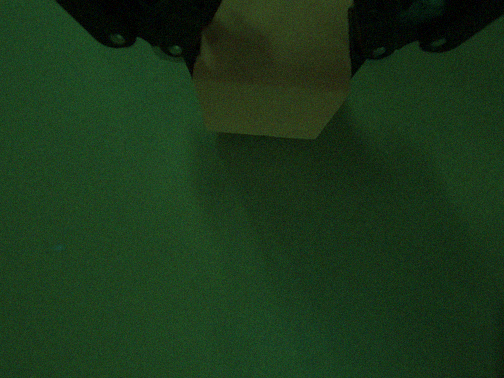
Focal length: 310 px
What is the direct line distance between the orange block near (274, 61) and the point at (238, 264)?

About 10.9 cm.

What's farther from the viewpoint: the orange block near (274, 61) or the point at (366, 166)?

The point at (366, 166).

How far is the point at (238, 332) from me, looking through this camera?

About 16.7 cm.

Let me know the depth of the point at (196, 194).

About 17.9 cm.

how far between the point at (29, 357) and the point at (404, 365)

About 20.3 cm.

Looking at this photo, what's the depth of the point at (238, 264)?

About 17.3 cm.

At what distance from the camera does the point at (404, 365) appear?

About 16.5 cm.

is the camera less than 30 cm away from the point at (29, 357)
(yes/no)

Yes.

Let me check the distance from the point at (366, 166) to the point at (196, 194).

About 10.3 cm.

